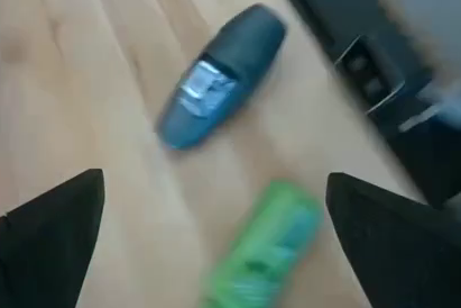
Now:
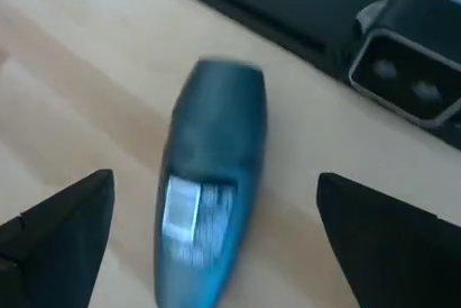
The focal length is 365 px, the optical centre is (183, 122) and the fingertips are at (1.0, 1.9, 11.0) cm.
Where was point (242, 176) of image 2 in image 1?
[246, 77]
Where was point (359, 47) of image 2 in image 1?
[350, 43]
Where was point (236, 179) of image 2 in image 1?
[241, 76]
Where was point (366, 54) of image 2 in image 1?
[350, 49]
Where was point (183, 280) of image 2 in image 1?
[179, 117]
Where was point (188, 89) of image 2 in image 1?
[239, 17]
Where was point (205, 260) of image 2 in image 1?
[199, 111]
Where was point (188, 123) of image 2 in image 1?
[229, 34]
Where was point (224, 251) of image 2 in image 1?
[212, 116]
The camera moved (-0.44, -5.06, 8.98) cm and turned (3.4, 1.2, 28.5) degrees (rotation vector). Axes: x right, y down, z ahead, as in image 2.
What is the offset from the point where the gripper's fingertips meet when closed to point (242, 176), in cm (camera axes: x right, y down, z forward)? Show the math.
Match in image 1: (246, 77)
Lens distortion: small
Without the rotation = (246, 77) rotated by (-3.4, -1.2, -28.5) degrees = (214, 76)
Disparity in y = 76 − 176 = -100 px
Pixels from centre = 76 − 122 = -46 px
Depth = (focal length × move down − pixels from centre × move ahead) / disparity = (365 × (-5.06) − (-46) × 8.98) / (-100) = (-1846.9 − (-413.08)) / (-100) = -1433.82 / (-100) = 14.3 cm
Right of the camera = (x − centre x) × depth / focal length = (242 − 183) × 14.3 / 365 = 2.3 cm
Down from the camera = (y − centre y) × depth / focal length = (176 − 122) × 14.3 / 365 = 2.1 cm
Offset = (right, down, depth) − fingertips = (2.3, 2.1, 14.3) − (1.0, 1.9, 11.0) = (1.3, 0.2, 3.3) cm
Between the fingers? no
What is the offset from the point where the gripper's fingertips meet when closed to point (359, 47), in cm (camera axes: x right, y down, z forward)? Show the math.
Match in image 1: (350, 43)
Lens distortion: small
Without the rotation = (350, 43) rotated by (-3.4, -1.2, -28.5) degrees = (287, -1)
Disparity in x = 287 − 359 = -72 px
Pixels from centre = 287 − 183 = 104 px
Depth = (focal length × move right − pixels from centre × move ahead) / disparity = (365 × (-0.44) − 104 × 8.98) / (-72) = (-160.6 − 933.92) / (-72) = -1094.52 / (-72) = 15.2 cm
Right of the camera = (x − centre x) × depth / focal length = (359 − 183) × 15.2 / 365 = 7.3 cm
Down from the camera = (y − centre y) × depth / focal length = (47 − 122) × 15.2 / 365 = -3.1 cm
Offset = (right, down, depth) − fingertips = (7.3, -3.1, 15.2) − (1.0, 1.9, 11.0) = (6.3, -5.0, 4.2) cm
Between the fingers? no
